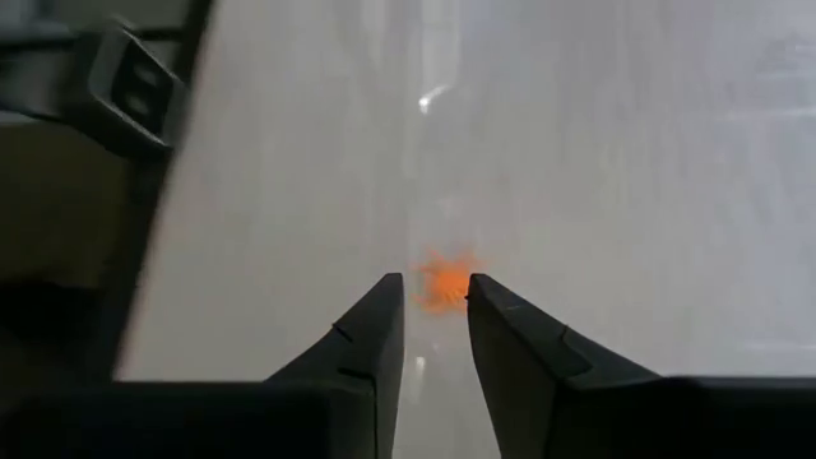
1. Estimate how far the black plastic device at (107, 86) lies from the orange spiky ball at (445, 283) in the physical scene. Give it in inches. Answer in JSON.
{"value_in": 7.0}
